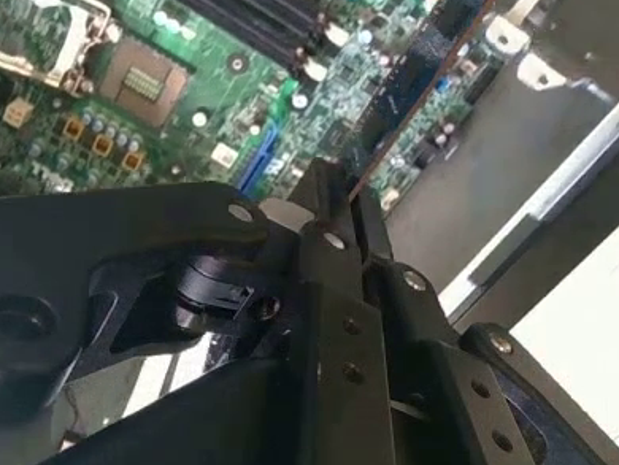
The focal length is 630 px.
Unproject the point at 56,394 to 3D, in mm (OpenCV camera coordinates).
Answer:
(-29, 18, 71)

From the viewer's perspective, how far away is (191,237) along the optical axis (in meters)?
0.098

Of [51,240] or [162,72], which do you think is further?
[162,72]

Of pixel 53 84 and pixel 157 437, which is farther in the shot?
pixel 53 84

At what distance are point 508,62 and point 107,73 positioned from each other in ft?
0.713

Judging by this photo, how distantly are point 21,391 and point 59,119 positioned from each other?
0.324 meters

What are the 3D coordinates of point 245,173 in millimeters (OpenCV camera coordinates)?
(-37, -34, 364)

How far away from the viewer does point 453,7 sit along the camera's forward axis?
0.134m

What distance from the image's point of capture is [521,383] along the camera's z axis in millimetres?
106

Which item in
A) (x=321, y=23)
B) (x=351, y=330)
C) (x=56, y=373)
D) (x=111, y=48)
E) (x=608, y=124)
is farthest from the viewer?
(x=111, y=48)

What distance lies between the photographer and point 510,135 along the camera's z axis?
0.291m

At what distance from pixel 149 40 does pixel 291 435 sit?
303 mm

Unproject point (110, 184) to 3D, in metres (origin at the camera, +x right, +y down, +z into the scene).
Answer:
(-0.121, -0.029, 0.381)

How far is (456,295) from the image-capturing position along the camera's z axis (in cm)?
22.2

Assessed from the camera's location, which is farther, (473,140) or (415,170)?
(415,170)

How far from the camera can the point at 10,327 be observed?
6.9 centimetres

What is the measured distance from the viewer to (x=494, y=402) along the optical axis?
0.290 ft

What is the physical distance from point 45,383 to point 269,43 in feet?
0.922

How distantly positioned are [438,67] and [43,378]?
0.102 meters

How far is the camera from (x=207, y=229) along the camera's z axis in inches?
3.99

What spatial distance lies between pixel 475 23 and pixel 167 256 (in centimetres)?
8.2

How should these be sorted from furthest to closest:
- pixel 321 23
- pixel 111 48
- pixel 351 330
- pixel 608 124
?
1. pixel 111 48
2. pixel 321 23
3. pixel 608 124
4. pixel 351 330

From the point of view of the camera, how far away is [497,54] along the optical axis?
32.7 centimetres
